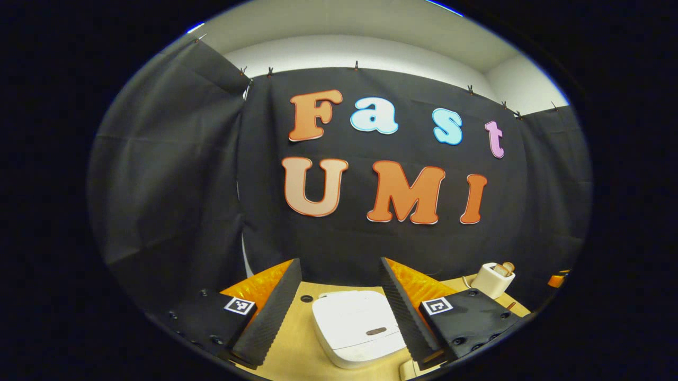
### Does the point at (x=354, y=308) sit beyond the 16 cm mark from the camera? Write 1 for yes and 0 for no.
1

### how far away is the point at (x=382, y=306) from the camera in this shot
Around 0.394 m

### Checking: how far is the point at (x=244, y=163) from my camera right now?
Around 0.826 m

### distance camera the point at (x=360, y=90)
Around 0.741 m

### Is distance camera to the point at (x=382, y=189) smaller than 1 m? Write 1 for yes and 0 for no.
1

